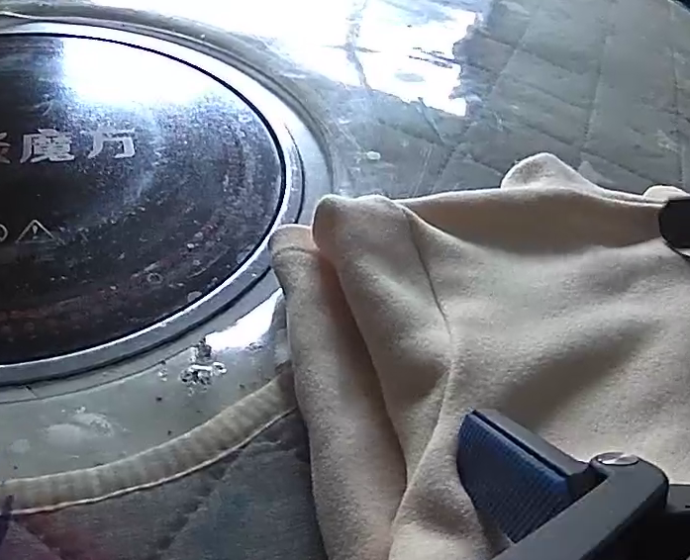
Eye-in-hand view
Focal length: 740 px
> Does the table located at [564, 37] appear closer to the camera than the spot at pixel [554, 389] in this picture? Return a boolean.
False
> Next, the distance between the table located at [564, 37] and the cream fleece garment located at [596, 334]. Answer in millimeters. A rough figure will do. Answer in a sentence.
The table located at [564, 37] and the cream fleece garment located at [596, 334] are 329 mm apart.
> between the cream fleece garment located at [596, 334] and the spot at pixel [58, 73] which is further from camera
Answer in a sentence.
Of the cream fleece garment located at [596, 334] and the spot at pixel [58, 73], the one farther from the camera is the spot at pixel [58, 73].
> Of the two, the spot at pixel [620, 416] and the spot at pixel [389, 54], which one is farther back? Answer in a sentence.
Between the spot at pixel [620, 416] and the spot at pixel [389, 54], the greater distance from the camera belongs to the spot at pixel [389, 54].
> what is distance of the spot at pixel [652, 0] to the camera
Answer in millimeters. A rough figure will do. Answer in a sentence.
From where the picture was taken, the spot at pixel [652, 0] is about 614 mm away.
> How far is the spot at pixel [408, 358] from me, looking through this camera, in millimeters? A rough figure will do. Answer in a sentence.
The spot at pixel [408, 358] has a depth from the camera of 184 mm.
